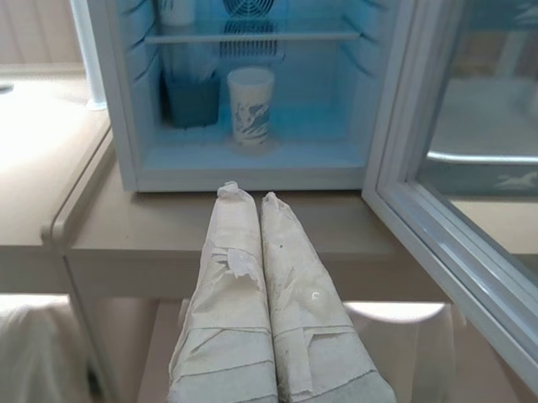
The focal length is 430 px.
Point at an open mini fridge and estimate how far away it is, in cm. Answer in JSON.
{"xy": [120, 132], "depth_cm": 57.2}
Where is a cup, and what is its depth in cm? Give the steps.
Location: (249, 105)
Edges: (250, 67), (250, 145)
Size in the image = 145 − 67 = 78 px
Real size ≈ 11.0 cm
Distance = focal length × real size / size in the image = 430 × 11.0 / 78 = 60.6 cm
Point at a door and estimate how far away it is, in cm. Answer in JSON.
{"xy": [455, 216], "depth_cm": 46.4}
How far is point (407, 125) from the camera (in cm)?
47.9
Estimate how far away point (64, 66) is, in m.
1.080
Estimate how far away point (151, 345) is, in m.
1.034
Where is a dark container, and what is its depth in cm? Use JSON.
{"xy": [192, 101], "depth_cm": 67.4}
